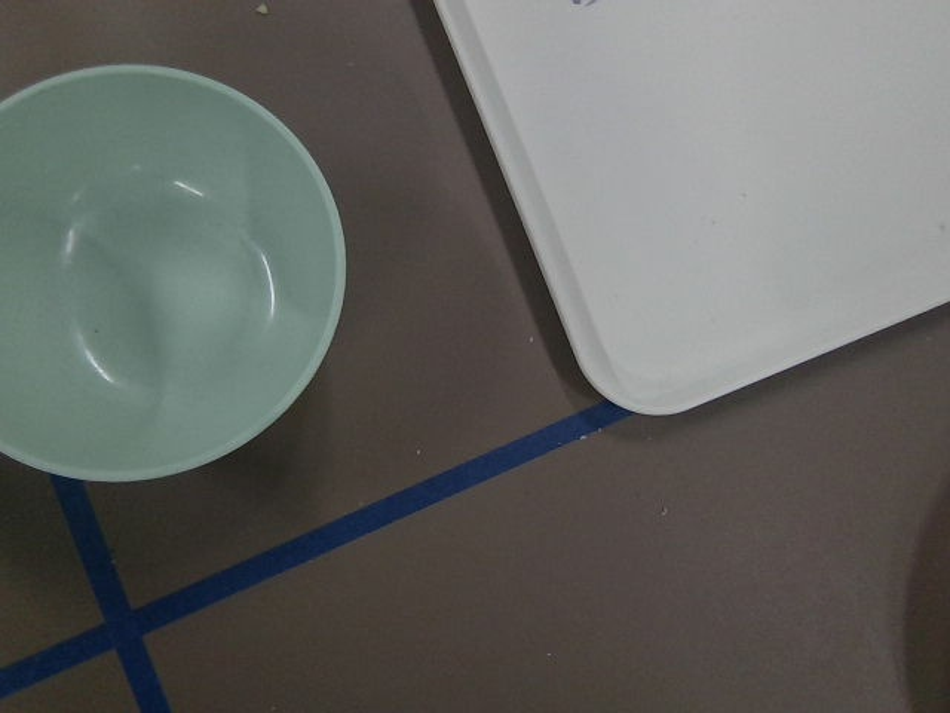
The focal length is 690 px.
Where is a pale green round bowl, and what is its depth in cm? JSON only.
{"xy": [150, 266], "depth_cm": 25.7}
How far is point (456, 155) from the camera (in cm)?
29.0
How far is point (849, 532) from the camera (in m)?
0.29
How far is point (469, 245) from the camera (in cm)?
28.6
